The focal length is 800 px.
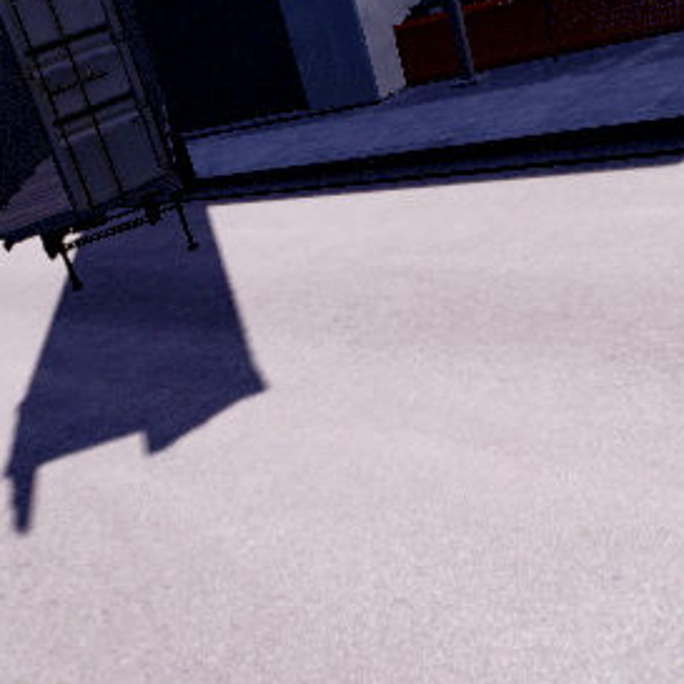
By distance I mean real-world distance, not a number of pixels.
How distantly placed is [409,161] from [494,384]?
6.13m

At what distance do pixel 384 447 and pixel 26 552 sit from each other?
2.46 metres

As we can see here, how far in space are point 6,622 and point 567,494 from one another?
3.22m

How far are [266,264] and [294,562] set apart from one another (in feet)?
17.3

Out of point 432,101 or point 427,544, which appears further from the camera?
point 432,101

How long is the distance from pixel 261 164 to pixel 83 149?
6.49 meters

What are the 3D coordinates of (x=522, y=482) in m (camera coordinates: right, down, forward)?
(0.92, 0.75, 4.64)

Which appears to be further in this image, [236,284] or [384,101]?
[384,101]

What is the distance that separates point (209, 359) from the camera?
7.21 meters

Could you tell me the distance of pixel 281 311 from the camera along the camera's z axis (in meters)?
7.79

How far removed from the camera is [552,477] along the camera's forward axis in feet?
15.2

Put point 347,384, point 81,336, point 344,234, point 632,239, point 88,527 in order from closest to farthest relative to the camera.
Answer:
point 88,527 < point 347,384 < point 632,239 < point 81,336 < point 344,234

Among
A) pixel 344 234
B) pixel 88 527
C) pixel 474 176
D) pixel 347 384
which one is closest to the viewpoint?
pixel 88 527

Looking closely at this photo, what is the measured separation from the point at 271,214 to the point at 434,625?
810 cm

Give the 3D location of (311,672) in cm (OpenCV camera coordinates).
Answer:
(-17, 149, 374)

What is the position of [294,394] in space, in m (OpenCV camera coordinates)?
(-0.41, 0.40, 6.19)

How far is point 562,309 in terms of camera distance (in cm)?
636

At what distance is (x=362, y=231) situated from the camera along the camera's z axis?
9.36 metres

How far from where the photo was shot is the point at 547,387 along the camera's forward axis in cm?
545

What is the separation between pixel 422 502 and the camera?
4675 millimetres

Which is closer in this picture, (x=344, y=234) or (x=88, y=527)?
(x=88, y=527)

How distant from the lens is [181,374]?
7.07 metres

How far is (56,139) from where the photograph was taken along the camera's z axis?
22.2 ft
